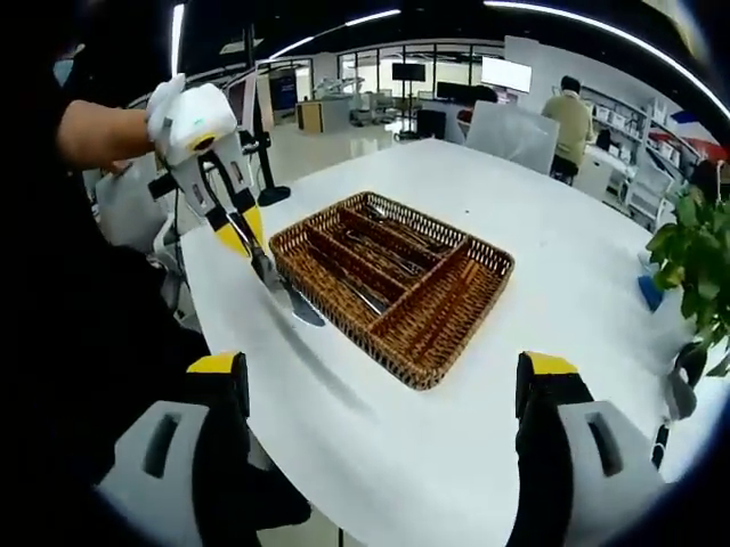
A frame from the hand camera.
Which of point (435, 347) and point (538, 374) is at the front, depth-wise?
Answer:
point (538, 374)
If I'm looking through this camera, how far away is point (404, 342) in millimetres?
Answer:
300 millimeters
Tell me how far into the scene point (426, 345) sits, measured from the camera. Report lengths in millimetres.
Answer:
293 millimeters
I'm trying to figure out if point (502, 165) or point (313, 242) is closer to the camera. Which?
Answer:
point (313, 242)
